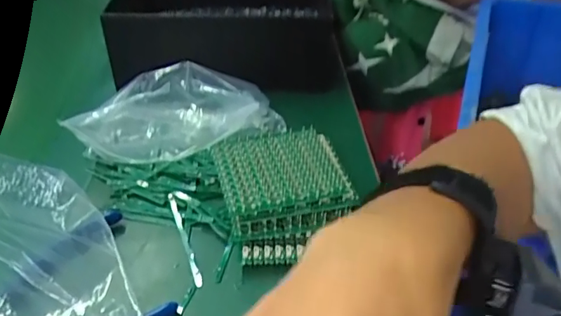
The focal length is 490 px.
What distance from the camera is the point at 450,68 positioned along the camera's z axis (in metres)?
1.151

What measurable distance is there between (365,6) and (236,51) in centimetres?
60.7

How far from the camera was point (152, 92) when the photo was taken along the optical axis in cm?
43.1

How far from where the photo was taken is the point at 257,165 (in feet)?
1.242

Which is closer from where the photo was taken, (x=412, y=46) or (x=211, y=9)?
(x=211, y=9)

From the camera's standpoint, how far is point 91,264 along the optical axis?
1.056 feet

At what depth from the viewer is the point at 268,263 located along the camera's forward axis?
0.339 meters

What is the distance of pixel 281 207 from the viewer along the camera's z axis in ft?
1.138

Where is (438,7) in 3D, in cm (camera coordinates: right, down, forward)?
(40.7, -38.9, 126.6)

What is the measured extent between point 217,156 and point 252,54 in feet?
0.916

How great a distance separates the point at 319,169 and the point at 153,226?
0.135 meters

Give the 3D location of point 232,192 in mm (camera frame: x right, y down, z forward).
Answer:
(-34, 25, 352)

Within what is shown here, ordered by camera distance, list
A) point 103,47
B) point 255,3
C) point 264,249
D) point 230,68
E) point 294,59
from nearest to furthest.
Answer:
point 264,249
point 103,47
point 294,59
point 230,68
point 255,3

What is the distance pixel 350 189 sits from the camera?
0.359 m

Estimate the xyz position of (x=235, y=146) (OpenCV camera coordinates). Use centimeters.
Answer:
(-3.6, -0.9, 39.2)

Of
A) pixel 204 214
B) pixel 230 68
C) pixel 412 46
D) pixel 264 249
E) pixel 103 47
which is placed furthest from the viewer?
pixel 412 46

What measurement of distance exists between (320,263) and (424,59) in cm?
105.2

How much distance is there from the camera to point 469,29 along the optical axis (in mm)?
1231

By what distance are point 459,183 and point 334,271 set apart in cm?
9.1

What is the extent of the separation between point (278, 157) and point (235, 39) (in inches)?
11.26

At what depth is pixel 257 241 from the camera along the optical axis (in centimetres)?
34.6

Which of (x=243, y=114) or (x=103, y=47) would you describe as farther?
(x=103, y=47)
